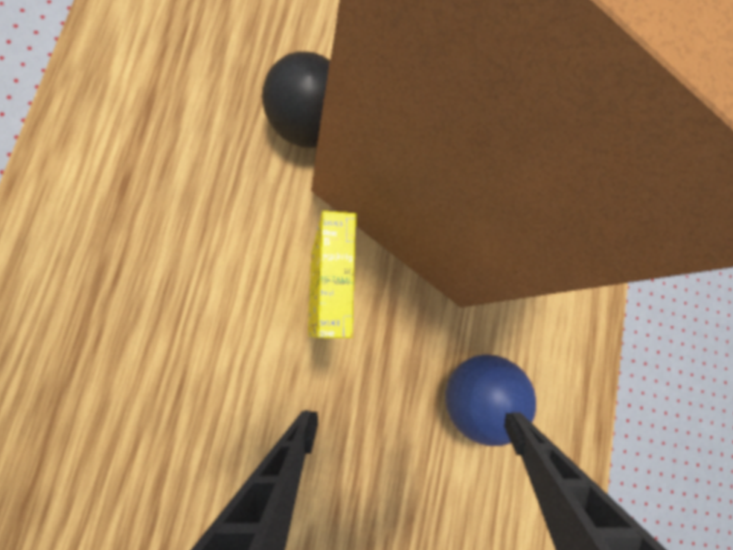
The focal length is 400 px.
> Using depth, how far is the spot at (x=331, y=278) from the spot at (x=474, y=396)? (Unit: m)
0.141 metres
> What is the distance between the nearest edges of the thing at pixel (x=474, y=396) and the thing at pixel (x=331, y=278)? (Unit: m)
0.094 metres
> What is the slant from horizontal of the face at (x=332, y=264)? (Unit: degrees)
0 degrees
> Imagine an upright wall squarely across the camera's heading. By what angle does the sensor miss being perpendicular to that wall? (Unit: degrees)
14 degrees
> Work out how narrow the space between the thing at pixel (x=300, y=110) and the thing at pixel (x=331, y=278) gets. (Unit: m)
0.077 metres
